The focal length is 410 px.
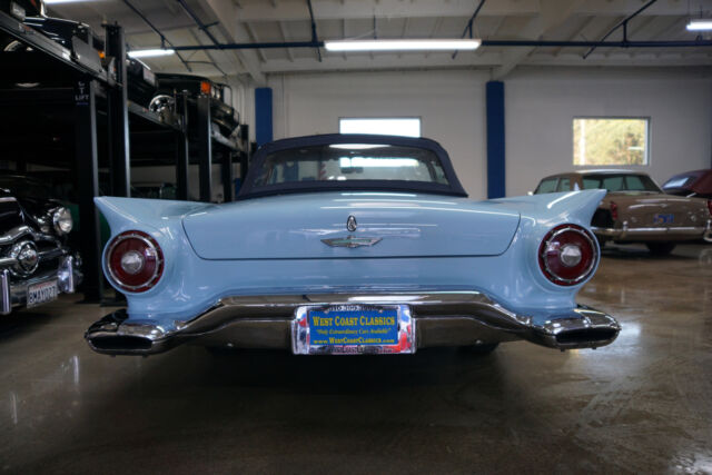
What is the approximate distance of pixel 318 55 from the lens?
10406 millimetres

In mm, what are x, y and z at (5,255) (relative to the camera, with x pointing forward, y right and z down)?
(2779, -2393, 121)

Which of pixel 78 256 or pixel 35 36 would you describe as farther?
pixel 78 256

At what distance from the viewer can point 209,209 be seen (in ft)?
5.62

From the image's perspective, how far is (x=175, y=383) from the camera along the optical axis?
6.86 feet

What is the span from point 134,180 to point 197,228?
477 inches

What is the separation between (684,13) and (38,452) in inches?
479

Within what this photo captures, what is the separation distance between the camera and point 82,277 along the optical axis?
12.0ft

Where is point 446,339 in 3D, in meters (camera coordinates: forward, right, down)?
(1.47, 0.33, 0.37)

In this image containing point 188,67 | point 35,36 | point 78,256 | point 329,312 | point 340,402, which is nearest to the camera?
point 329,312

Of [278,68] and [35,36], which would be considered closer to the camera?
[35,36]

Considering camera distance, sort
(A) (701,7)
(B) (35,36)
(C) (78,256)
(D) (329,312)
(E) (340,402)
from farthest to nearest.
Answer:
(A) (701,7) → (C) (78,256) → (B) (35,36) → (E) (340,402) → (D) (329,312)

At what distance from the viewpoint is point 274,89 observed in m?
12.0

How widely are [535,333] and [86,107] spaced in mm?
4052

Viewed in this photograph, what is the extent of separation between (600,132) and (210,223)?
44.2 feet

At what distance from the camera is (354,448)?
1492 millimetres

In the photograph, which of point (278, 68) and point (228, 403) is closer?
point (228, 403)

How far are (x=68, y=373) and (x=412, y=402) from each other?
6.22ft

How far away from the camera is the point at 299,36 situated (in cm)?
1053

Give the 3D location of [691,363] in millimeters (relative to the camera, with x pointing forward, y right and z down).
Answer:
(2318, 1907, 715)

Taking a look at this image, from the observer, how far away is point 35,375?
7.31 ft

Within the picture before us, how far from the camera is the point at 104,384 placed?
210 centimetres

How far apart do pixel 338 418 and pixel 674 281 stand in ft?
15.7
